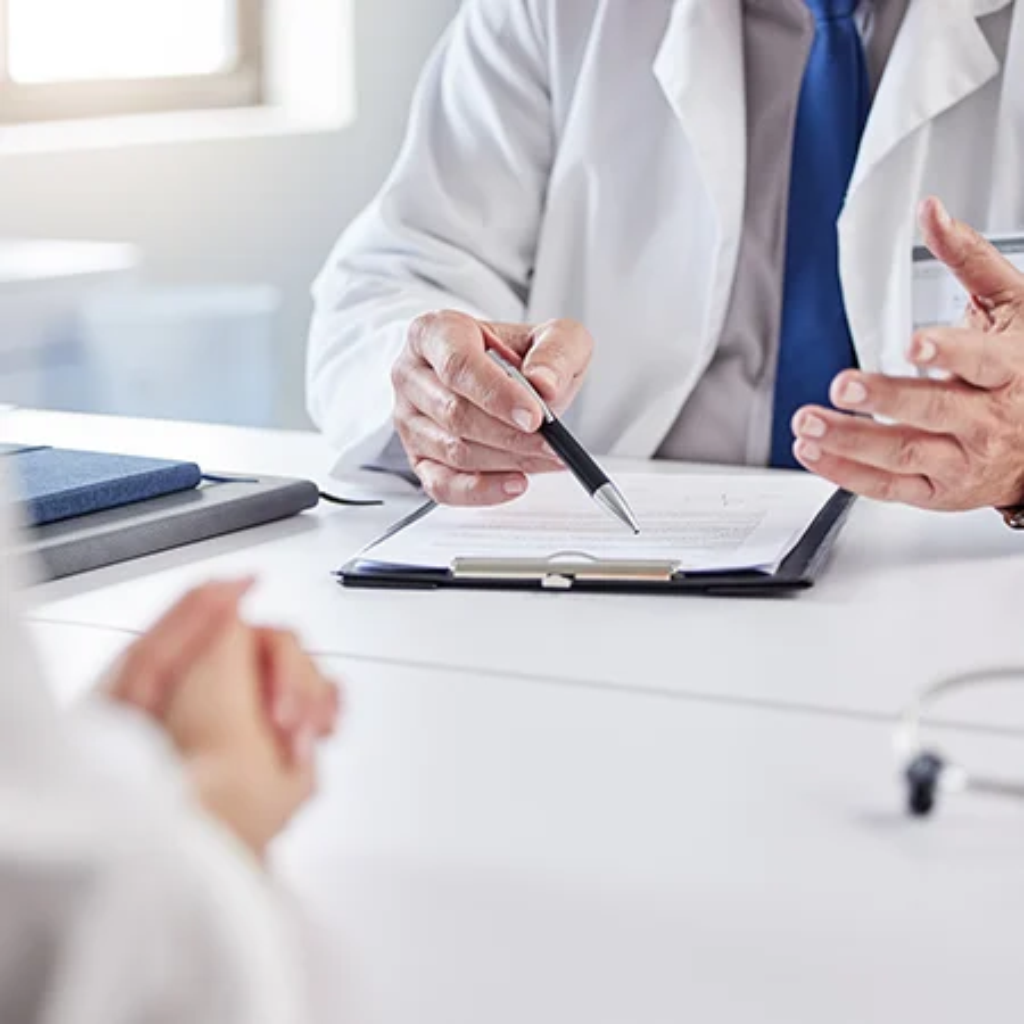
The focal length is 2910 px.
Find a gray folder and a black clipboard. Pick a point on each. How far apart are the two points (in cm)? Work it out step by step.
Gray folder: pixel (164, 524), depth ≈ 147.1 cm
Black clipboard: pixel (604, 574), depth ≈ 136.7 cm
Gap across the image ≈ 22.0 cm
Depth gap = 147.1 - 136.7 = 10.4 cm
Distance = √(gap across the image² + depth gap²) = √(22.0² + 10.4²) = 24.3 cm
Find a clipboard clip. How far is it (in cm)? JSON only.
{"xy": [560, 572], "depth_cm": 136.8}
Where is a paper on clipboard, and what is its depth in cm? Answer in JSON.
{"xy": [658, 506], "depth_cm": 150.1}
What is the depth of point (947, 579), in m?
1.390
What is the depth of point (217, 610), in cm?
97.5
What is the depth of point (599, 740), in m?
1.158
